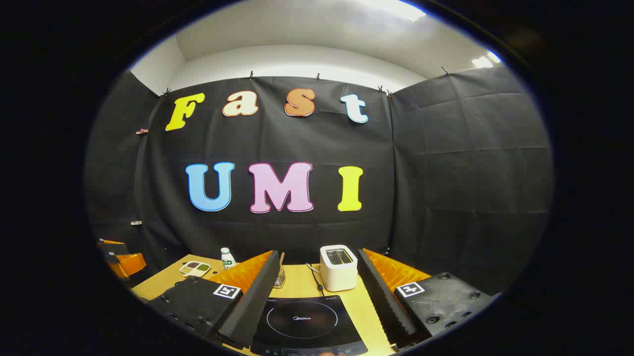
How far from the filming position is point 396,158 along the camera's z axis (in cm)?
107.8

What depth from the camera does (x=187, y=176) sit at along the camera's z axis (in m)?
0.729

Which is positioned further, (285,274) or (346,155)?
(346,155)

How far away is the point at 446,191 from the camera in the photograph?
699mm

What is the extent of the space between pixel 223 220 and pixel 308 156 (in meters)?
0.675

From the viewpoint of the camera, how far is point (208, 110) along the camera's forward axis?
2.528 ft

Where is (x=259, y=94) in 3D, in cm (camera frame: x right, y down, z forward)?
(-39.6, -67.7, 87.4)

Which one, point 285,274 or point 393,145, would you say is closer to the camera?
point 285,274

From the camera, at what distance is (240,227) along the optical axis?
32.37 inches

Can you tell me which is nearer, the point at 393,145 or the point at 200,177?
the point at 200,177

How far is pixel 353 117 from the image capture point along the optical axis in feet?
3.337

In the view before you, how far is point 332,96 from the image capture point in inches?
39.47

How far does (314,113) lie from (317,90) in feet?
0.822

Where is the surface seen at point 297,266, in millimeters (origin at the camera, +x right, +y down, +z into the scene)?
(-109, 522, 752)

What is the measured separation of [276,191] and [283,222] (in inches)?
8.16

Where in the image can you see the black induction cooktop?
(307, 321)

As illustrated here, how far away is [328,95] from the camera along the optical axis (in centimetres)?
99.5

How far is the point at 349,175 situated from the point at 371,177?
0.167 m
